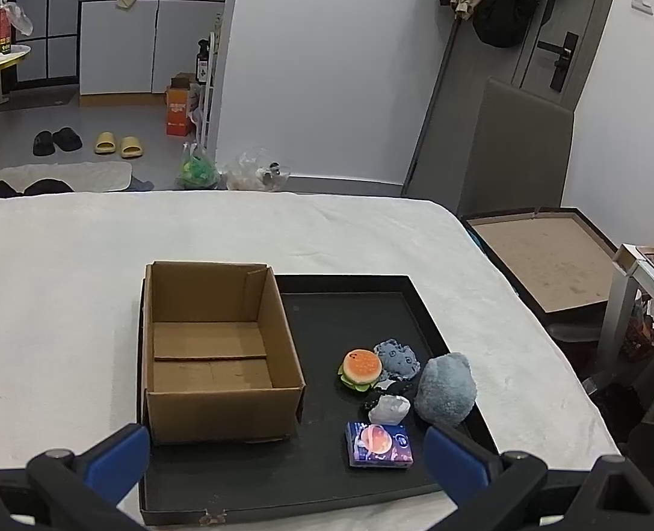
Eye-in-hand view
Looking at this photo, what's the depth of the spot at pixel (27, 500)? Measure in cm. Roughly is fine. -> 7 cm
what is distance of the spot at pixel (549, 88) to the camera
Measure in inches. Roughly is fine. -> 48 in
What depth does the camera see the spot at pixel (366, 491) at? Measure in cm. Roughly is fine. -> 42 cm
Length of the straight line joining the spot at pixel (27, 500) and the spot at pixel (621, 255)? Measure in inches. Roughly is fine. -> 29 in
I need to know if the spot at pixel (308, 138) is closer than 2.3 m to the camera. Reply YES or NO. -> YES
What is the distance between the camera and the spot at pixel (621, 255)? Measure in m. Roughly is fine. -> 0.59 m
